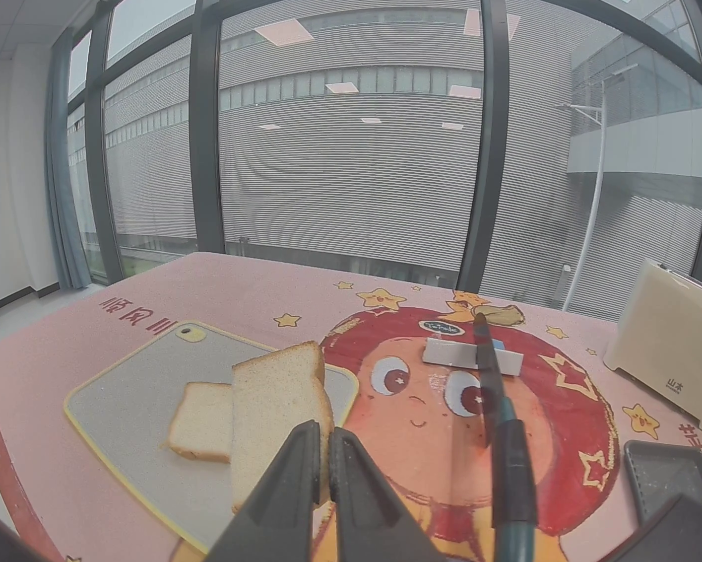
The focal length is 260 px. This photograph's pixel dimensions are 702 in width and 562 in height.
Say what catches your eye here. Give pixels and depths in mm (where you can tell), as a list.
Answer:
- knife [499, 422]: 142 mm
- grey cutting board [128, 403]: 174 mm
- cream toaster [680, 336]

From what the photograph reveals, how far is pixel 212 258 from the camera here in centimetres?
59.7

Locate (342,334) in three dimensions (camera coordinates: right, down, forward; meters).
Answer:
(-0.011, 0.070, 0.330)

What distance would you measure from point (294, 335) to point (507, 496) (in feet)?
0.90

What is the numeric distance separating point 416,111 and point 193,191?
127.6cm

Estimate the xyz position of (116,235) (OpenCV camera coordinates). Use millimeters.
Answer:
(-2199, -475, 1855)

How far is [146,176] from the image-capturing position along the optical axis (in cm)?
153.5

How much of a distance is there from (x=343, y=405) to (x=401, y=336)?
147mm

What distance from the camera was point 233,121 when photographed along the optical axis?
1.27 metres

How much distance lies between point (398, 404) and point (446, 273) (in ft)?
3.71

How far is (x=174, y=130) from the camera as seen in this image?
133.9 cm

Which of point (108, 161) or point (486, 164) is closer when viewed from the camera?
point (486, 164)

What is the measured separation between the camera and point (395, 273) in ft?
4.35

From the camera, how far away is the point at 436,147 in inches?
42.73

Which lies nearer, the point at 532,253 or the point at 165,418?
the point at 165,418

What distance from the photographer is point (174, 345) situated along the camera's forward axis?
26.6cm

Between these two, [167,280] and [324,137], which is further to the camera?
[324,137]

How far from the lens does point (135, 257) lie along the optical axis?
6.110ft
